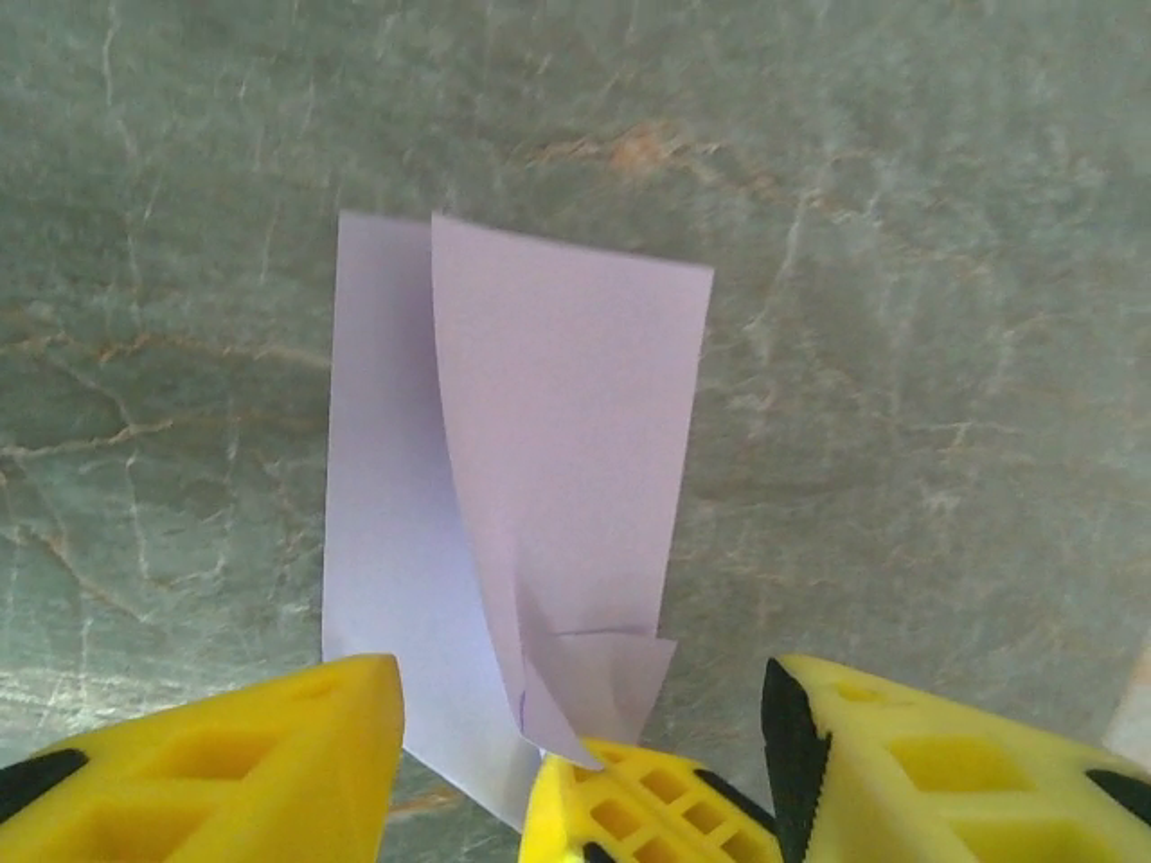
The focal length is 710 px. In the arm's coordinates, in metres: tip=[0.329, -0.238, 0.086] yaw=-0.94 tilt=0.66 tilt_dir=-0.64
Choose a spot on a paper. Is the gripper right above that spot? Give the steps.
Paper: pixel (560, 414)
Where the gripper would land: (371, 525)
Gap right in the image ≈ 0.049 m
Gap up in the image ≈ 0.016 m
Image right, in the arm's axes = (cos(yaw), sin(yaw)) = (cos(-0.94), sin(-0.94)) = (0.590, -0.808)
Image up, in the arm's axes = (-sin(yaw), cos(yaw)) = (0.808, 0.590)
Move = gap right * image right + gap up * image up = 0.049 * (0.590, -0.808) + 0.016 * (0.808, 0.590) = (0.042, -0.030) m
Target = tip + move = (0.329, -0.238) + (0.042, -0.030) = (0.371, -0.268) m
Length of the move = sqrt(0.042^2 + (-0.030)^2) = 0.052 m
Lined up (within 0.02 m)? 0.052 >= 0.02, so no
